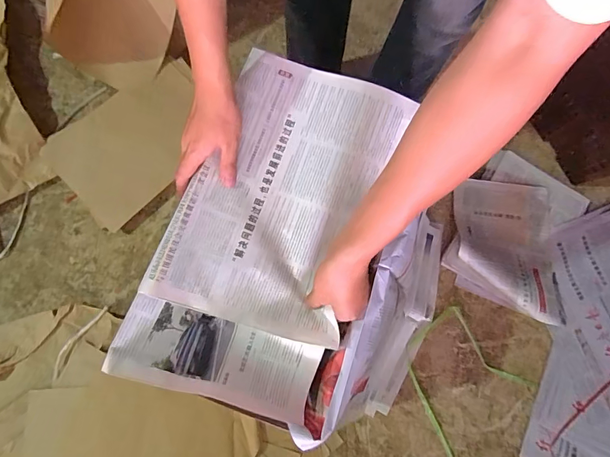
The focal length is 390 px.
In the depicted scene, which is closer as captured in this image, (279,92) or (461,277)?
(279,92)

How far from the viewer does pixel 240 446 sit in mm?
925

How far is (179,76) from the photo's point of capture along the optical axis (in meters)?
1.159

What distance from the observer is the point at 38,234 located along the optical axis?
1045 millimetres

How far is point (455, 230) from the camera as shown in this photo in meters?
1.095

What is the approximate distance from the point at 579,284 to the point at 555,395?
30.1cm

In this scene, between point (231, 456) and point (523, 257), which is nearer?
point (231, 456)

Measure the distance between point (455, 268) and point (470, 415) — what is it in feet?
1.232

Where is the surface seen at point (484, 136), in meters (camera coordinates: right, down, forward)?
(0.164, -0.084, 0.357)

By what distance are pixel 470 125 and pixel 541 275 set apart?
2.880 ft

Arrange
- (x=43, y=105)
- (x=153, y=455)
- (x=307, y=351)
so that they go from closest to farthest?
(x=307, y=351) < (x=153, y=455) < (x=43, y=105)

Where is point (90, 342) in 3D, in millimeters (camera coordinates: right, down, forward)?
(-535, 284, 976)

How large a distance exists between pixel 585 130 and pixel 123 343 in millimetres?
1273

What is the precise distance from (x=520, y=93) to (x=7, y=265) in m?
1.189

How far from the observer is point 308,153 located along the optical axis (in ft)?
1.896

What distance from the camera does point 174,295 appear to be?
20.41 inches

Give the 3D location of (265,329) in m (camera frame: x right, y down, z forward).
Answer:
(-0.054, 0.140, 0.541)

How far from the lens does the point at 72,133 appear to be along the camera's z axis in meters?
1.102

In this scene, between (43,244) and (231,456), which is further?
(43,244)

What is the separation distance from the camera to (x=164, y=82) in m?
1.149

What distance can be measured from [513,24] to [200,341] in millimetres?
499

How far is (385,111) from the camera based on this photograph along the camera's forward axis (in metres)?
0.563

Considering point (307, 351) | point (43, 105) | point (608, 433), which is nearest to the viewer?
point (307, 351)
